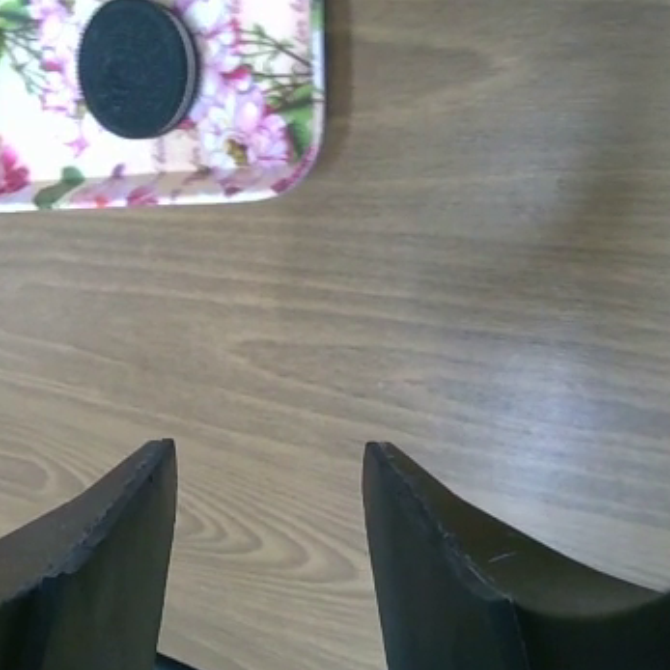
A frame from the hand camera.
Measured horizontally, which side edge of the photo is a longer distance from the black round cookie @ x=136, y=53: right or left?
Right.
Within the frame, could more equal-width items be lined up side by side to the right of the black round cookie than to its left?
Yes.
